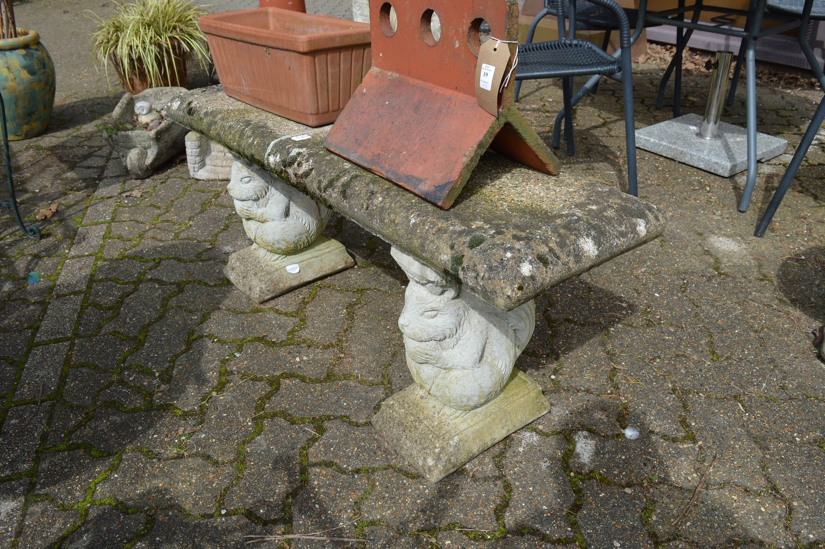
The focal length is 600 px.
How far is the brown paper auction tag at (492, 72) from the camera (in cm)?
135.4
